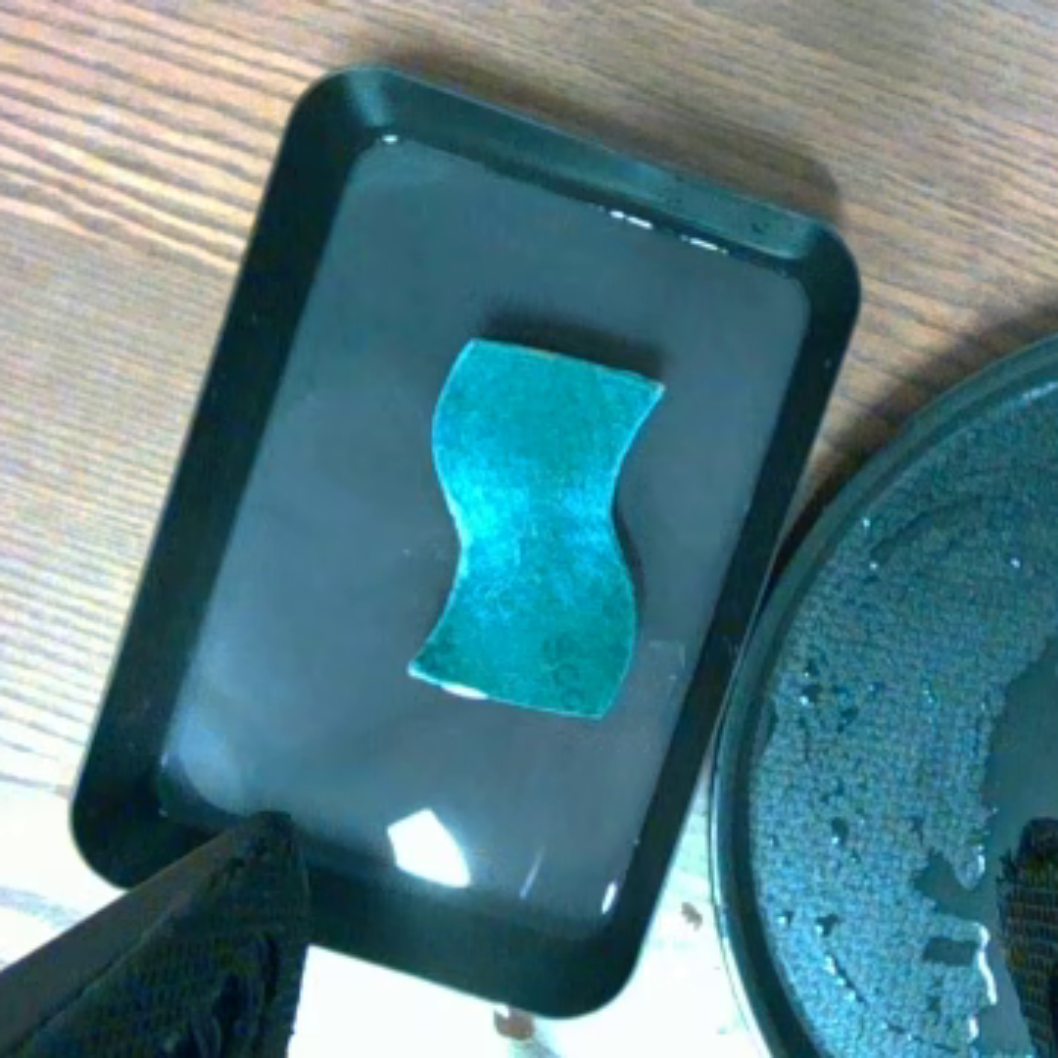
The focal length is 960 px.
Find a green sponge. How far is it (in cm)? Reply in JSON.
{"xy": [542, 412], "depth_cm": 30.8}
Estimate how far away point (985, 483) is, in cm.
34.4
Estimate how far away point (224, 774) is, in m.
0.336
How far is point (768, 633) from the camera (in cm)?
33.3
